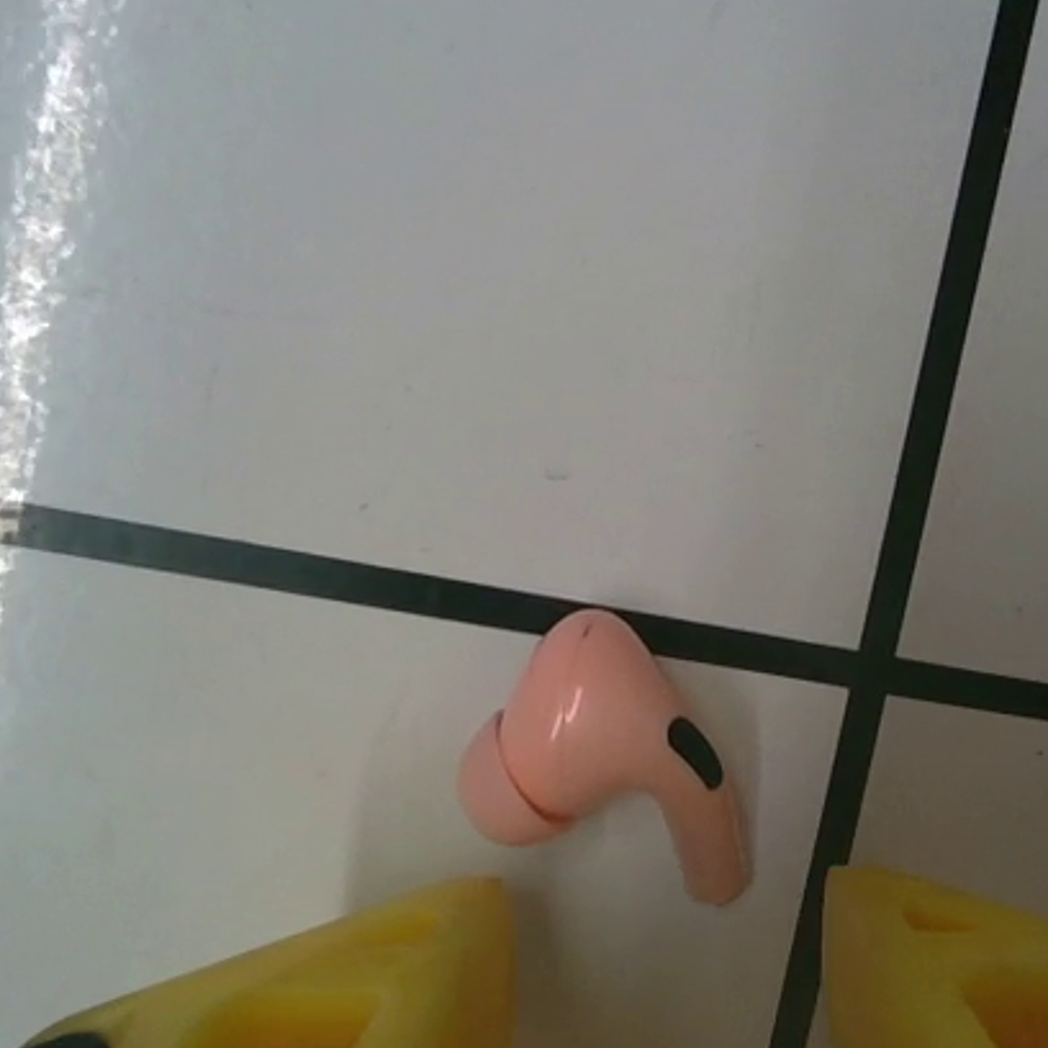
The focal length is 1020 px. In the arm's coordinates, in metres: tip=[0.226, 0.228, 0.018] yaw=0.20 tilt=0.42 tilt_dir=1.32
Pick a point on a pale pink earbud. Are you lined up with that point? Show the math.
Pale pink earbud: pixel (594, 730)
Where the gripper would land: (645, 884)
Gap right in the image ≈ -0.006 m
Gap up in the image ≈ 0.020 m
Image right, in the arm's axes = (cos(yaw), sin(yaw)) = (cos(0.20), sin(0.20)) = (0.980, 0.199)
Image up, in the arm's axes = (-sin(yaw), cos(yaw)) = (-0.199, 0.980)
Move = gap right × image right + gap up × image up = -0.006 × (0.980, 0.199) + 0.020 × (-0.199, 0.980) = (-0.010, 0.018) m
New position = tip + move = (0.226, 0.228) + (-0.010, 0.018) = (0.216, 0.246) m
Length of the move = √((-0.010)² + 0.018²) = 0.021 m
Lined up (within 0.02 m)? 0.021 ≥ 0.02, so no
